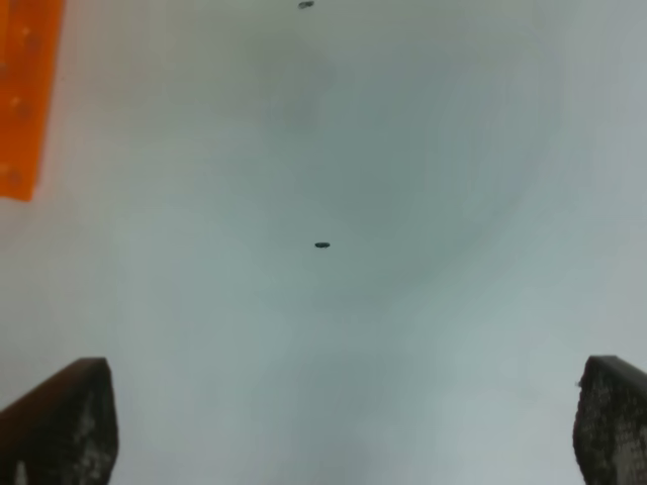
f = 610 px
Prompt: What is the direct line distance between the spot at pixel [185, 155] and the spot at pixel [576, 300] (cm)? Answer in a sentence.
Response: The real-world distance between the spot at pixel [185, 155] and the spot at pixel [576, 300] is approximately 23.2 cm.

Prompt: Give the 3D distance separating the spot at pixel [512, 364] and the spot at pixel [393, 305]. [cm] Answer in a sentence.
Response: Going straight from the spot at pixel [512, 364] to the spot at pixel [393, 305] covers 7.5 cm.

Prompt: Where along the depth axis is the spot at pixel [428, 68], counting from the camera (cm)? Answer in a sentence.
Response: Measured from the camera, the spot at pixel [428, 68] is 33.1 cm away.

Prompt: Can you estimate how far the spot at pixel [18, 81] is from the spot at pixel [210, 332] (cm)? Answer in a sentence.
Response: A string stretched from the spot at pixel [210, 332] to the spot at pixel [18, 81] would measure 16.9 cm.

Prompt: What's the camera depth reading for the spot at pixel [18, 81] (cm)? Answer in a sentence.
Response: The estimated depth of the spot at pixel [18, 81] from the camera is 32.5 cm.

